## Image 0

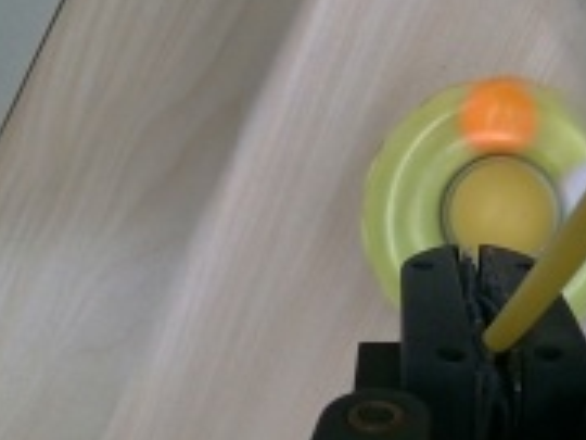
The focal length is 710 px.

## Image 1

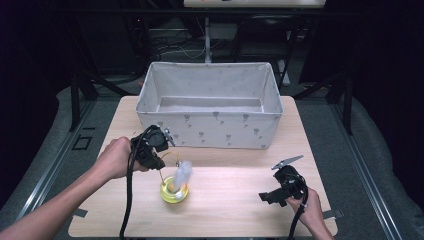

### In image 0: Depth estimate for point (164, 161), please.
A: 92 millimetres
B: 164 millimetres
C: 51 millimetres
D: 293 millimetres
D

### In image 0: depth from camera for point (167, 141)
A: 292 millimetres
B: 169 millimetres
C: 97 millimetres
A

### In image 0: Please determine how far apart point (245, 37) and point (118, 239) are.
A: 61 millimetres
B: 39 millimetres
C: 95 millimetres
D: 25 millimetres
C

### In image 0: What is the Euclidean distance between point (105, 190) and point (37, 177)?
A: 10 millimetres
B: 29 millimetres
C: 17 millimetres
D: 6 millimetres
B

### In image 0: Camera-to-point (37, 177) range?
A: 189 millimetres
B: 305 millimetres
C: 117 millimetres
B

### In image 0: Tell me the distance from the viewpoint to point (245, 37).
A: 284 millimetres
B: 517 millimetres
A

